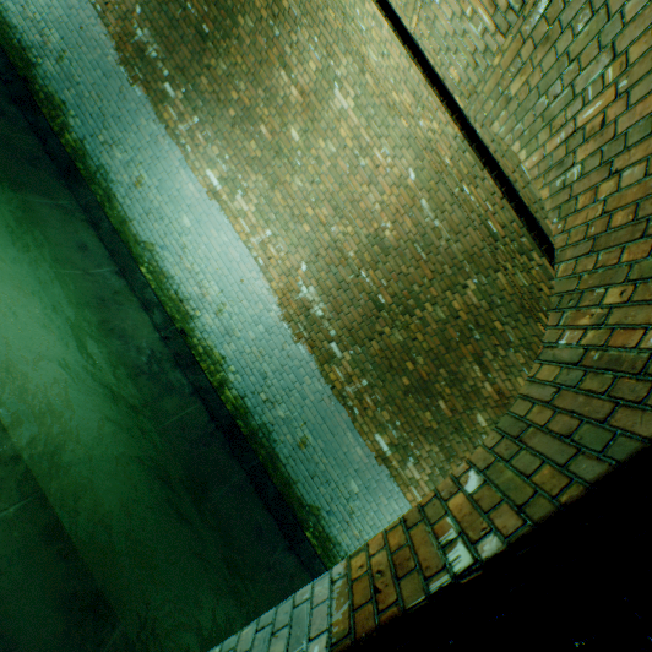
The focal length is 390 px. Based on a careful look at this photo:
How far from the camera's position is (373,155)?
520 centimetres

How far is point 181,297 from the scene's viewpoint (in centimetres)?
629

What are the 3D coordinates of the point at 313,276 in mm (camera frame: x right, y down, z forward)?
(-213, -783, 6165)

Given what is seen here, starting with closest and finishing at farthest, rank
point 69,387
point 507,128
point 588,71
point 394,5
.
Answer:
1. point 588,71
2. point 507,128
3. point 394,5
4. point 69,387

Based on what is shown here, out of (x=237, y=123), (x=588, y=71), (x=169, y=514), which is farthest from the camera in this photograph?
(x=237, y=123)

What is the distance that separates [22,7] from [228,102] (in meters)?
3.98

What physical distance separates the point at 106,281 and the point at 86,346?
4.66 feet

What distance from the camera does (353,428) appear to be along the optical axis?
6195mm

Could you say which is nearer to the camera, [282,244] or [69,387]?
[69,387]

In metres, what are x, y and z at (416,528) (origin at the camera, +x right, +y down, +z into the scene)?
(0.35, 0.79, 1.54)

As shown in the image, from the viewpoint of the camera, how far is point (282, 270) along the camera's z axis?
6219 millimetres

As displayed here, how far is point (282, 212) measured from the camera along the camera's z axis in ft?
20.2

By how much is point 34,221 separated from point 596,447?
21.7 ft

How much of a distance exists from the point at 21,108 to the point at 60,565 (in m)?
7.03

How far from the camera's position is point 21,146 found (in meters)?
5.87

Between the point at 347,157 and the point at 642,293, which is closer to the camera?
the point at 642,293

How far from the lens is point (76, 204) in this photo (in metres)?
6.12

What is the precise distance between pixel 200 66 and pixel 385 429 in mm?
6450

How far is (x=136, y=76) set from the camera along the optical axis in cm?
632

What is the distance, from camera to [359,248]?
5.87 m

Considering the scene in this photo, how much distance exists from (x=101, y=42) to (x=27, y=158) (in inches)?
92.2

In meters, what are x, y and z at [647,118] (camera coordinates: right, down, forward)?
(1.34, -0.87, 1.68)

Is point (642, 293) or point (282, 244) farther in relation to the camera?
point (282, 244)
